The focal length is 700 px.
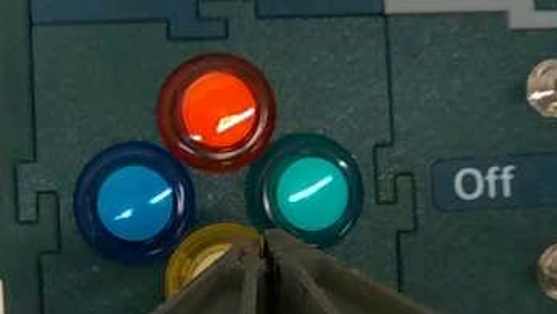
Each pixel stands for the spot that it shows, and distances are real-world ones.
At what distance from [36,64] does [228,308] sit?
0.110 metres

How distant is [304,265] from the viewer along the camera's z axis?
0.393 ft

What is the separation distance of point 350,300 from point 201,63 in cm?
10.1

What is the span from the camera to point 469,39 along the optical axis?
0.206m

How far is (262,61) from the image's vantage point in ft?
0.638

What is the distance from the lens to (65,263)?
0.183m

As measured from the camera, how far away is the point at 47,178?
0.183m

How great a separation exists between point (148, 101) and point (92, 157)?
0.071 ft

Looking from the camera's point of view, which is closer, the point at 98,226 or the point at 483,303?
the point at 98,226

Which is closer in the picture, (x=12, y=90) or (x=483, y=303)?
(x=12, y=90)

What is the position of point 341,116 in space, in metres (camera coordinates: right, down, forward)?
(0.017, -0.012, 0.199)

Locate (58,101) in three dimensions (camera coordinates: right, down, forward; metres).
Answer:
(-0.059, -0.015, 0.183)

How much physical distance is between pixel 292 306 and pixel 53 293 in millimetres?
98

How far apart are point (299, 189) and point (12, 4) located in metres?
0.092

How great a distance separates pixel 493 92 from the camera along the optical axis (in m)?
0.208

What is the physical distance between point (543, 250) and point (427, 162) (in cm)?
4.3

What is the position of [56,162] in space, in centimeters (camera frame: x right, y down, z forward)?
(-6.0, 0.2, 18.3)

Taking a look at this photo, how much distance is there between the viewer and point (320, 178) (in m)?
0.189

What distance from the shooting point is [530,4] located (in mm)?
210

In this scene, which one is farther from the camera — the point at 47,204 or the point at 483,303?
the point at 483,303

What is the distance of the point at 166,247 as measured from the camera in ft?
0.607
